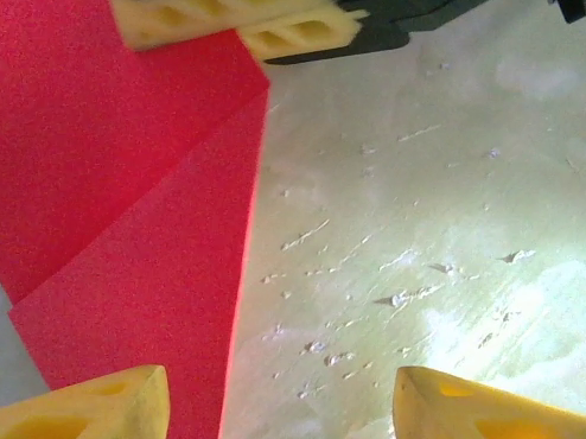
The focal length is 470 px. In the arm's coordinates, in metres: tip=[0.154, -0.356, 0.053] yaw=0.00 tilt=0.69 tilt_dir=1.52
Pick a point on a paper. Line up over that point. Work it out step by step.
Paper: pixel (110, 169)
Spot straight below the gripper: (275, 344)
Error right in the image ≈ -0.048 m
Error up in the image ≈ 0.048 m
Image right, in the arm's axes = (cos(yaw), sin(yaw)) = (cos(0.00), sin(0.00)) = (1.000, 0.000)
Image up, in the arm's axes = (-sin(yaw), cos(yaw)) = (0.000, 1.000)
Move = error right × image right + error up × image up = -0.048 × (1.000, 0.000) + 0.048 × (0.000, 1.000) = (-0.048, 0.048) m
New position = tip + move = (0.154, -0.356) + (-0.048, 0.048) = (0.106, -0.308) m
Length of the move = √((-0.048)² + 0.048²) = 0.068 m
Lined up before moving (within 0.02 m)? 0.068 ≥ 0.02, so no
